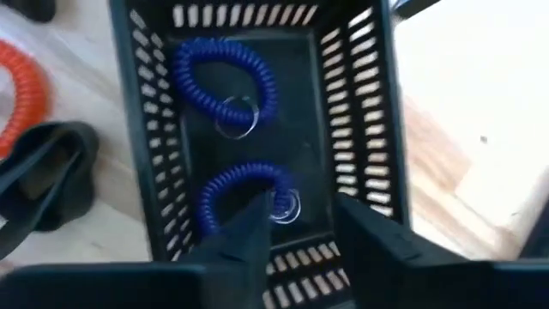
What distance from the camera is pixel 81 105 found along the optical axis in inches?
5.47

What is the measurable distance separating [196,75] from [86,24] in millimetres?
58

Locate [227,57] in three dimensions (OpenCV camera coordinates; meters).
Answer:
(-0.029, -0.053, 0.151)

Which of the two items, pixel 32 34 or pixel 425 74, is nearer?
pixel 32 34

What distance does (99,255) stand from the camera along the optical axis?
143 mm

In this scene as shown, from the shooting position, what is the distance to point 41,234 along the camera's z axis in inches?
5.35

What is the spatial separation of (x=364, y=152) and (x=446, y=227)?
117 mm

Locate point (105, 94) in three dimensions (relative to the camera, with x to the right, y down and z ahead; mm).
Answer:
(-90, -30, 142)

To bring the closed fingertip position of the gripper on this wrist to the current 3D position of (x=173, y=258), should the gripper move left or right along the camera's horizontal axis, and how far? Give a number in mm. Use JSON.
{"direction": "left", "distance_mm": 53}

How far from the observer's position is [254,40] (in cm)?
15.9

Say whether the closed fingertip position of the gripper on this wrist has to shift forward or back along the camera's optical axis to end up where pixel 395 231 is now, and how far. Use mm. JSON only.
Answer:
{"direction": "back", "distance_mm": 37}

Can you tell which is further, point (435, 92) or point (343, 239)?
point (435, 92)

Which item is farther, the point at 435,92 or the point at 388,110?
the point at 435,92

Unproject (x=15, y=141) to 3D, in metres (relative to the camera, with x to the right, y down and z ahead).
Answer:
(-0.112, -0.005, 0.116)

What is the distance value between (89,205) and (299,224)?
114 mm

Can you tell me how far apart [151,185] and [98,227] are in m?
0.07

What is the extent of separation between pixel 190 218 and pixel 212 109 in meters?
0.06

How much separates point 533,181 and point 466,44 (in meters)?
0.13

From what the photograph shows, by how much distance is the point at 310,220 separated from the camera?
0.17 metres

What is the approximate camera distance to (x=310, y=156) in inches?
6.69

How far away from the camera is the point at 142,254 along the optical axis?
0.15m

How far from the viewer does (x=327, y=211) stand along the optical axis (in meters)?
0.17

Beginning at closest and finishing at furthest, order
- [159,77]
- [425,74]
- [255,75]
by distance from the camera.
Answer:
[159,77]
[255,75]
[425,74]

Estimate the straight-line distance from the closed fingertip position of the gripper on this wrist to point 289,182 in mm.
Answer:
50

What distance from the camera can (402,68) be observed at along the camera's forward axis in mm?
194

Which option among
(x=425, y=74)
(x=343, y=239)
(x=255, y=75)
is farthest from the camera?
(x=425, y=74)

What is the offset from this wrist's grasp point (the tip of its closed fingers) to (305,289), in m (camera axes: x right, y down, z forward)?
(0.001, 0.046, 0.023)
